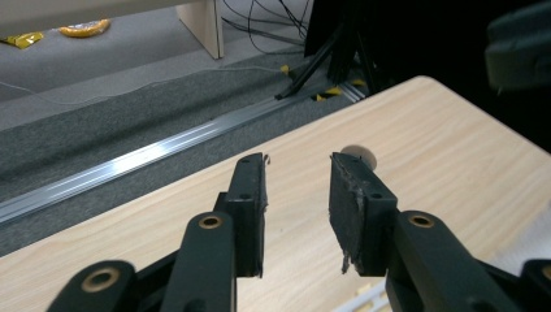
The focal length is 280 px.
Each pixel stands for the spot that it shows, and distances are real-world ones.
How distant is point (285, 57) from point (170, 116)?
737mm

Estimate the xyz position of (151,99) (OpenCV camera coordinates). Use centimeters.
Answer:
(-58.4, -26.7, 132.4)

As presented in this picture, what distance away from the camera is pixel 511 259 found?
29.9cm

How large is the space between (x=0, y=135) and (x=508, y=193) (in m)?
1.590

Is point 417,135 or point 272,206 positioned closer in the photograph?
point 272,206

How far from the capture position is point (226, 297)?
0.157 feet

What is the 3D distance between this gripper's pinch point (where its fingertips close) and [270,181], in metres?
0.230

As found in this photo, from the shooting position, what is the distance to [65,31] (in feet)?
5.232

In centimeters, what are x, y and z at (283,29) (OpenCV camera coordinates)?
(5.5, -81.8, 181.2)

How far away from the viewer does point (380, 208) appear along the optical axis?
7.4 cm

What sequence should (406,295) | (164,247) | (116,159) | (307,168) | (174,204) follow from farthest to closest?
(116,159) > (307,168) > (174,204) > (164,247) > (406,295)

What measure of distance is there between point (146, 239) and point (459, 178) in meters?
0.382

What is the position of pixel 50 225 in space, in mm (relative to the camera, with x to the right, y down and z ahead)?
(-731, 225, 907)

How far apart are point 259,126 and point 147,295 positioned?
1.217 m

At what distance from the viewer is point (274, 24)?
185.4cm

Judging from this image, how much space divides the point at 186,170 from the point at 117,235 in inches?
32.43

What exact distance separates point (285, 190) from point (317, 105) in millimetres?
1102

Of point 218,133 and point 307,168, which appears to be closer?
point 307,168

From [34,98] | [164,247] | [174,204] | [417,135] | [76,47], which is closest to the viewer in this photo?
[164,247]

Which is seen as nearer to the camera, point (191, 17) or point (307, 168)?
point (307, 168)

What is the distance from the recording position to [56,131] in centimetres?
115.3

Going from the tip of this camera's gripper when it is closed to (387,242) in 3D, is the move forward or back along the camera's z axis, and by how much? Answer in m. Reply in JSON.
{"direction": "back", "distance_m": 0.037}

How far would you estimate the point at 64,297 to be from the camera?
0.049 m

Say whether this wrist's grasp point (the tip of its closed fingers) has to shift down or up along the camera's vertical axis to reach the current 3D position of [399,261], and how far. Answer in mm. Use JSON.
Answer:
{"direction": "down", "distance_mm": 19}

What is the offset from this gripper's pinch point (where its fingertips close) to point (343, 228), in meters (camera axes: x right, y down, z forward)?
(0.012, 0.016, -0.023)

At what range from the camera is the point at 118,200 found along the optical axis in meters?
0.982

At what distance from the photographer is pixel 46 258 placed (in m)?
0.268
